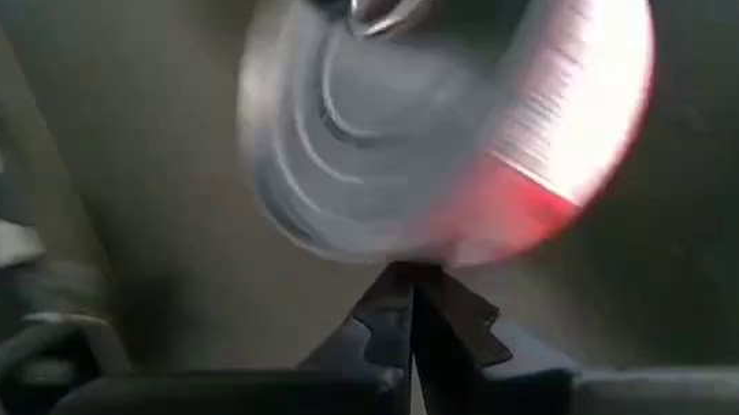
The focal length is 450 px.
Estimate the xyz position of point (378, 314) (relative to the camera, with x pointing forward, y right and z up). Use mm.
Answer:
(74, 1, -18)

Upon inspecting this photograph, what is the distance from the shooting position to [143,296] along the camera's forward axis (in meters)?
0.175

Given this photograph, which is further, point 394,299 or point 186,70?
point 186,70

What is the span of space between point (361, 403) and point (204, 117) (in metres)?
0.146

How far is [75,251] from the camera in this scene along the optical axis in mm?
175

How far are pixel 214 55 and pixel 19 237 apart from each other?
0.348 ft

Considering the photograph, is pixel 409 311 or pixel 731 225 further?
pixel 731 225

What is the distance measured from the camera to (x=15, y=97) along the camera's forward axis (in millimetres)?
167

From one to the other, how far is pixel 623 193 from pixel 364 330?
11.4cm

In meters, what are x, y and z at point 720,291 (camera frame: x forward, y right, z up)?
(0.144, 0.114, -0.027)

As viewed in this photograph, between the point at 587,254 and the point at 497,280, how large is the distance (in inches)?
1.21

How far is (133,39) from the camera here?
15.7cm

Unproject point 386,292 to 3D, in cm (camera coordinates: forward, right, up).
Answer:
(8.3, 0.3, -1.6)

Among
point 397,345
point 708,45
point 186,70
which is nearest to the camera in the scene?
point 397,345

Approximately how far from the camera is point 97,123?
165 mm

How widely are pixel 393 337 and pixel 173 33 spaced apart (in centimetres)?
14.0

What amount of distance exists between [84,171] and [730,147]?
0.734 ft

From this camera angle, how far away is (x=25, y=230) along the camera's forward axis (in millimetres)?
174

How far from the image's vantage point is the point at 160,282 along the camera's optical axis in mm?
173

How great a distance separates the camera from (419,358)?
0.091 metres

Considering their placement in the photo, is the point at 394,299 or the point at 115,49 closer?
the point at 394,299

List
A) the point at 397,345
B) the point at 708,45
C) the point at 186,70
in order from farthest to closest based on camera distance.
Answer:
the point at 186,70, the point at 708,45, the point at 397,345

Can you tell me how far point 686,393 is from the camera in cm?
3.4
